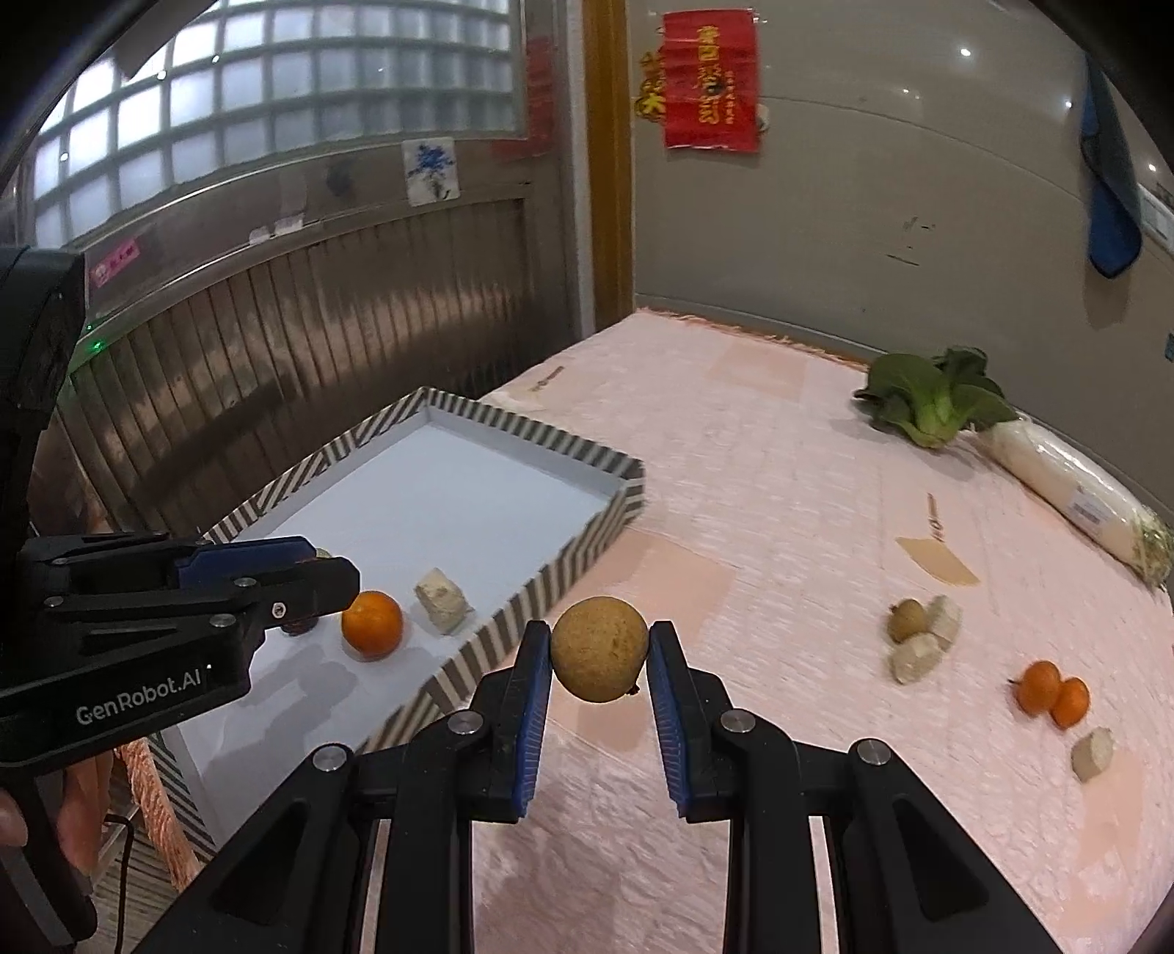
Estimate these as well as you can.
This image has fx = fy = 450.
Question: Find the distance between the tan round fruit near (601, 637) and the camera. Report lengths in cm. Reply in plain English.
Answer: Looking through the camera, the tan round fruit near (601, 637) is about 10.8 cm away.

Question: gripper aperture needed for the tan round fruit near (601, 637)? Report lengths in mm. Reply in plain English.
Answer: The true width of the tan round fruit near (601, 637) is 24 mm.

